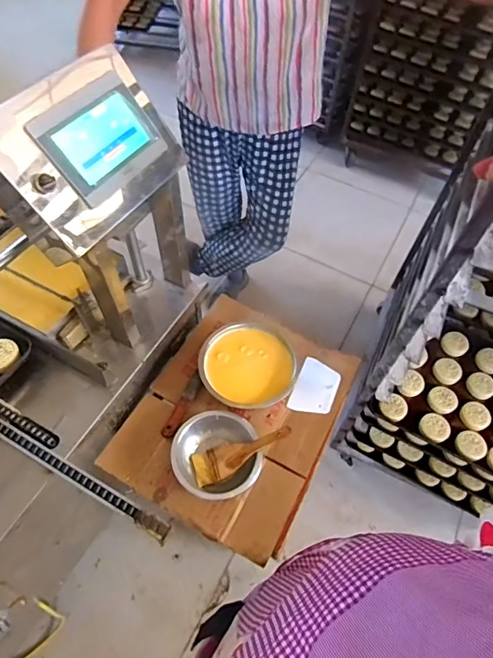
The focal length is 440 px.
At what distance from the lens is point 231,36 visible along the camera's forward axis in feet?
3.140

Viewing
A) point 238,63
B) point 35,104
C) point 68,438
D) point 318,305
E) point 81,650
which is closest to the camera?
point 35,104

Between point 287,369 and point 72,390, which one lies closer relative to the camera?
point 72,390

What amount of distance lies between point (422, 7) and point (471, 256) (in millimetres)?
1771

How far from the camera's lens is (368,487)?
4.762ft

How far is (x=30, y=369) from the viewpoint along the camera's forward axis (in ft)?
3.037

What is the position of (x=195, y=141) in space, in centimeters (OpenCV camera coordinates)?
(-14.4, -53.4, 124.8)

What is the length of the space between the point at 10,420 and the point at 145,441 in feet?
0.897

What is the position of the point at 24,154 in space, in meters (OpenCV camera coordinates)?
(-0.324, -0.256, 0.640)

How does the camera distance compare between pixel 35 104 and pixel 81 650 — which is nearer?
pixel 35 104

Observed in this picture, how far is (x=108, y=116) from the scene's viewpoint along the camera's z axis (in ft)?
2.398

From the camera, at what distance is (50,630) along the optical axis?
1207mm

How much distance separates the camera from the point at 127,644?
1188 mm

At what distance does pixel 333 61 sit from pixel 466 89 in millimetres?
647

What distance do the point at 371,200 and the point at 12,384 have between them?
1816mm

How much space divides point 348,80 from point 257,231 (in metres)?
1.339

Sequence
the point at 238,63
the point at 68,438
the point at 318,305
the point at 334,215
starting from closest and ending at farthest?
the point at 68,438 < the point at 238,63 < the point at 318,305 < the point at 334,215

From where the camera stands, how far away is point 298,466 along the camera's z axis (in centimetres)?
96.0

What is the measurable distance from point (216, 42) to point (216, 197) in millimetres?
491

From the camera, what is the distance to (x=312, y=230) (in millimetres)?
2002

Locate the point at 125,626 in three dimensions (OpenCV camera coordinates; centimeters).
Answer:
(-33.1, 81.6, 120.3)

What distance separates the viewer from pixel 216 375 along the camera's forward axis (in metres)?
1.024

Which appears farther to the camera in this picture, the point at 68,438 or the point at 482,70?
the point at 482,70
